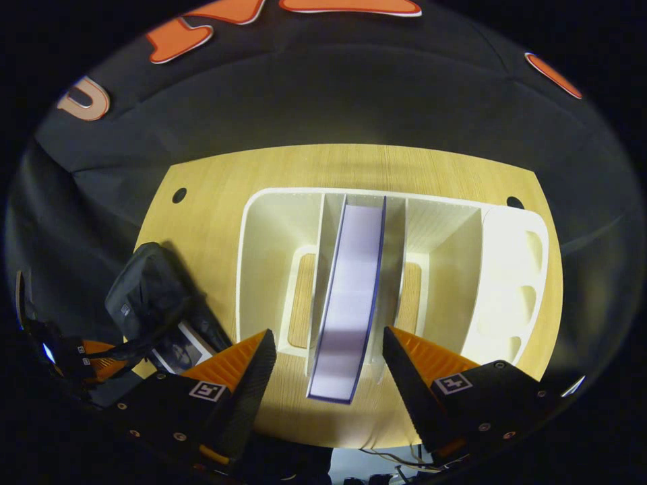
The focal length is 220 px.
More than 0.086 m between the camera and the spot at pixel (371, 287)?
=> Yes
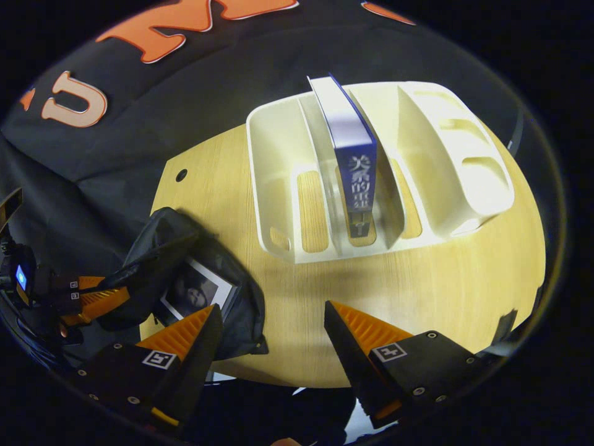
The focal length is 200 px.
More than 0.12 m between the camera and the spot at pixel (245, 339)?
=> Yes
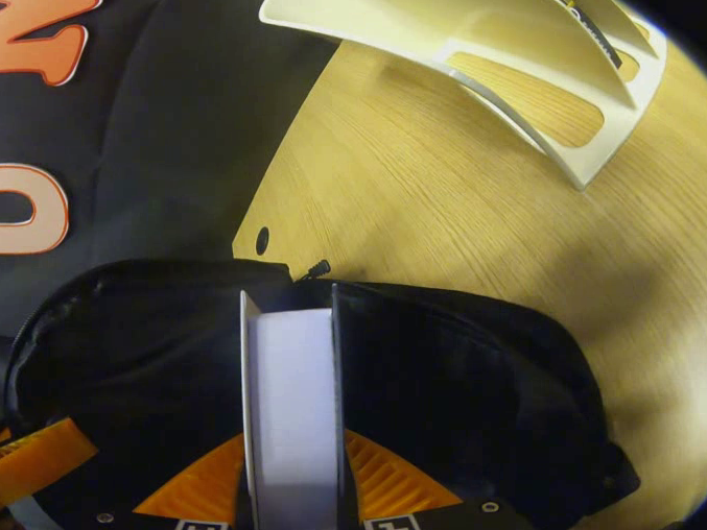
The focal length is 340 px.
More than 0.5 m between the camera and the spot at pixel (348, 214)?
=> No
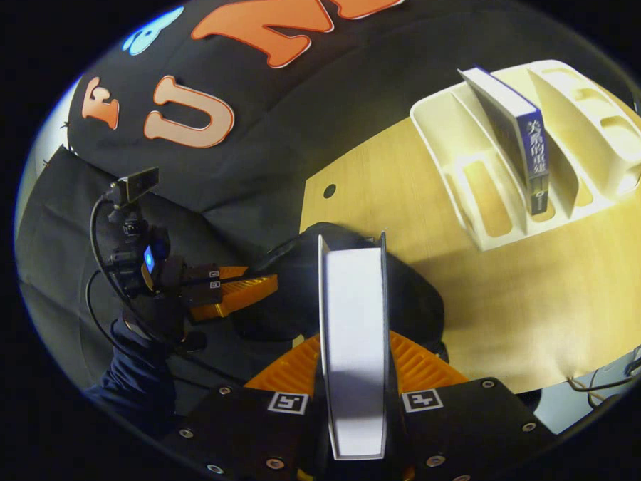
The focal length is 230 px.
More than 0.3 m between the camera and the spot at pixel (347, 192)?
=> Yes
